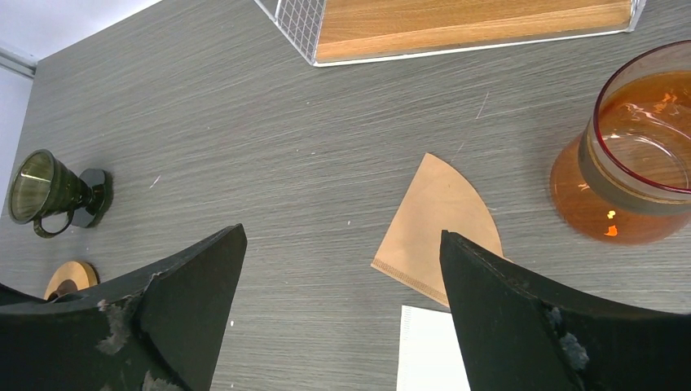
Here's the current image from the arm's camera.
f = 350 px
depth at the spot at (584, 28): 28.9 centimeters
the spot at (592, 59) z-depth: 29.0 centimeters
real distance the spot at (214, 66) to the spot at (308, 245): 30.5 centimeters
